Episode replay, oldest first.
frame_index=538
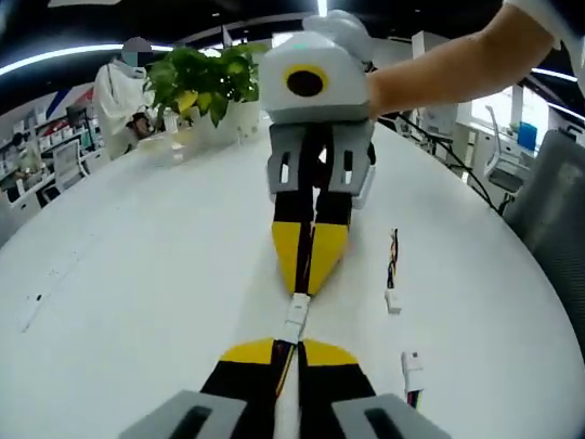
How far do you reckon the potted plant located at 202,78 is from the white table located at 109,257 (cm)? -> Approximately 46 centimetres.
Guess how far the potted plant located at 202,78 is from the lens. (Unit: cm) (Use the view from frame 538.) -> I'd say 44 centimetres.
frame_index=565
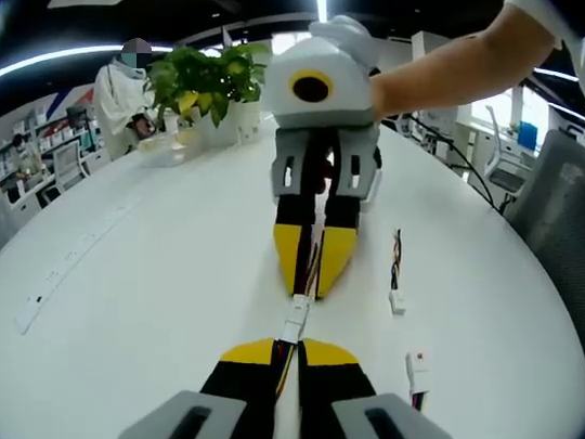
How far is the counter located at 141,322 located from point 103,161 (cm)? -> They're about 306 centimetres apart.
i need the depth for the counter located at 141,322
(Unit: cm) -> Around 13 centimetres.
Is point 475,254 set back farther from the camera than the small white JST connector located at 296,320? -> yes
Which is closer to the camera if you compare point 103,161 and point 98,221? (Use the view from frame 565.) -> Pretty sure it's point 98,221.
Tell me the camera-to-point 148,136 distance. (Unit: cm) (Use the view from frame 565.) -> Approximately 98 centimetres.
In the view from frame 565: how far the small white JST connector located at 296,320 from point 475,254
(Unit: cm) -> Approximately 19 centimetres.
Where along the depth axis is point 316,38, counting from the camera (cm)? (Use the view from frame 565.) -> It's 12 centimetres away.
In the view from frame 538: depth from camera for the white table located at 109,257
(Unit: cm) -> Looks like 20 centimetres.
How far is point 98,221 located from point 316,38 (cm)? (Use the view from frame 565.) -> Straight line: 39 centimetres.
